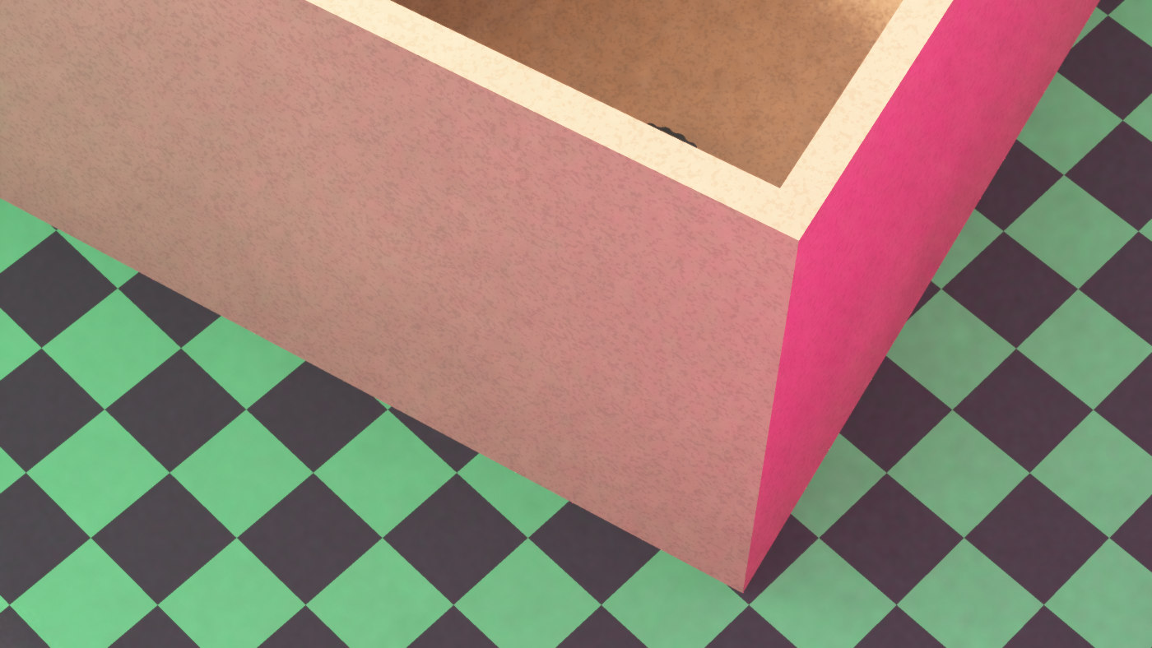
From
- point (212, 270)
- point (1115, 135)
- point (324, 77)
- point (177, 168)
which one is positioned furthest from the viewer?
point (1115, 135)

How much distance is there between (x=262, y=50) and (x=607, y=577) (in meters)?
0.17

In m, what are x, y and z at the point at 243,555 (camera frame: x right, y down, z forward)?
(-0.086, 0.060, 0.629)

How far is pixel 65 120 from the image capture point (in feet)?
2.03

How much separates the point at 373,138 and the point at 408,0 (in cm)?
18.6

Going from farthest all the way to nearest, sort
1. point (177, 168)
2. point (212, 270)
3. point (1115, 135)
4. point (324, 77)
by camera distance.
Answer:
point (1115, 135) → point (212, 270) → point (177, 168) → point (324, 77)

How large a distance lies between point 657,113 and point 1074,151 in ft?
0.39

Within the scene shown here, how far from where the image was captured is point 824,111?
69.7cm

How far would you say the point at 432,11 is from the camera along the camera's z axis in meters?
0.71

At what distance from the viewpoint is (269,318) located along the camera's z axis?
649 mm

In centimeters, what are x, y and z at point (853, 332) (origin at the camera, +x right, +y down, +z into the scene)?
(6.8, 0.2, 59.2)

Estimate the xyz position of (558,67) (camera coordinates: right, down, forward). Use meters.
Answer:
(-0.005, -0.074, 0.705)

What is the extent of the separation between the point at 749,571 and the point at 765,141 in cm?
13.7

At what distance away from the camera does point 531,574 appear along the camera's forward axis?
62.7 cm

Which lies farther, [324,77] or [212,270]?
[212,270]

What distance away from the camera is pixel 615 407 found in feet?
1.90

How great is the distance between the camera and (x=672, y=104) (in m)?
0.70

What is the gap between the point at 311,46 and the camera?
0.52 metres

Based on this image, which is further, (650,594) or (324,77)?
(650,594)

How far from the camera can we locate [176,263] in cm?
65.3

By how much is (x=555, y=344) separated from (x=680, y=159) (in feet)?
0.31

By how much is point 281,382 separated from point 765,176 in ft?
0.49

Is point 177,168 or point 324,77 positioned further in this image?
point 177,168
